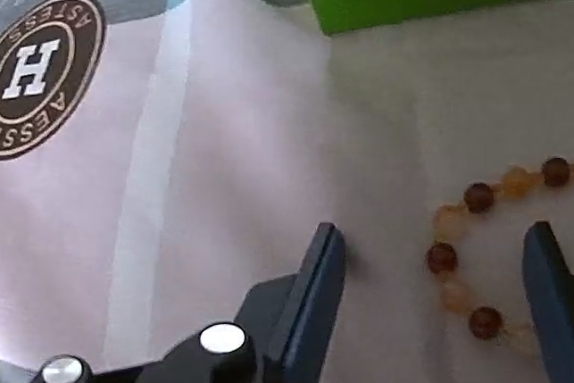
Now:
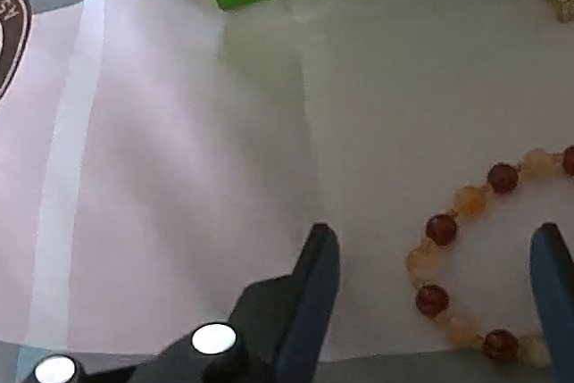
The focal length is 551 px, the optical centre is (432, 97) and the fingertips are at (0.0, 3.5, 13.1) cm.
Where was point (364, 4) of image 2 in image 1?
[482, 38]
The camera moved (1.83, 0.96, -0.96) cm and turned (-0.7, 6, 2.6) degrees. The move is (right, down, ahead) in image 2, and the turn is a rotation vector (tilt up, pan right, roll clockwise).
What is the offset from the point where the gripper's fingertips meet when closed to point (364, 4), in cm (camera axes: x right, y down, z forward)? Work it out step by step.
Same point in image 1: (482, 38)
Lens distortion: small
With the camera's turn undone = (482, 38) rotated by (0.7, -6, -2.6) degrees = (421, 31)
Disparity in x = 421 − 364 = 57 px
Pixels from centre = 421 − 432 = -11 px
Depth = (focal length × move right − pixels from centre × move ahead) / disparity = (551 × 1.83 − (-11) × (-0.96)) / 57 = (1008.33 − 10.56) / 57 = 997.77 / 57 = 17.5 cm
Right of the camera = (x − centre x) × depth / focal length = (364 − 432) × 17.5 / 551 = -2.2 cm
Down from the camera = (y − centre y) × depth / focal length = (4 − 97) × 17.5 / 551 = -3.0 cm
Offset = (right, down, depth) − fingertips = (-2.2, -3.0, 17.5) − (0.0, 3.5, 13.1) = (-2.2, -6.5, 4.4) cm
Between the fingers? no
